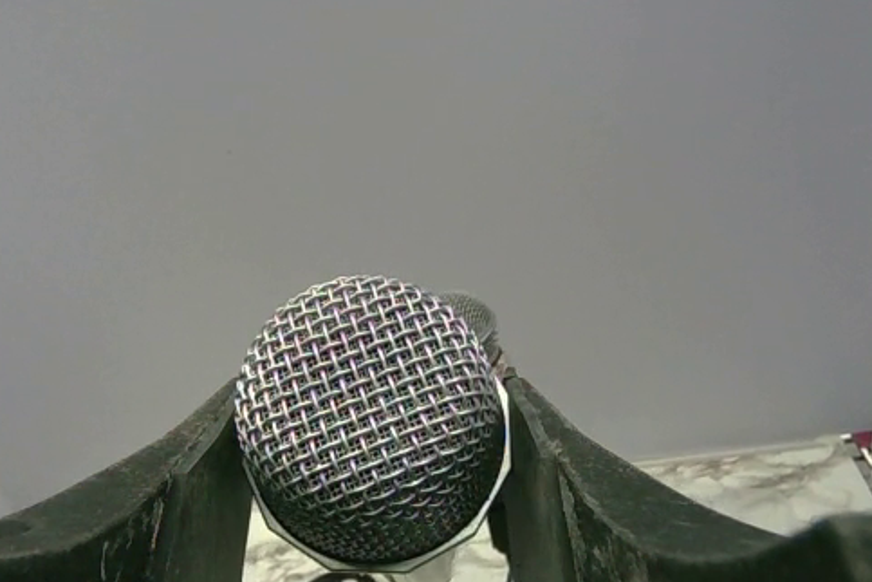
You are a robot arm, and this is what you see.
Q1. Can I get the width of the grey microphone at pixel [372, 423]?
A1. Around 4.6 cm

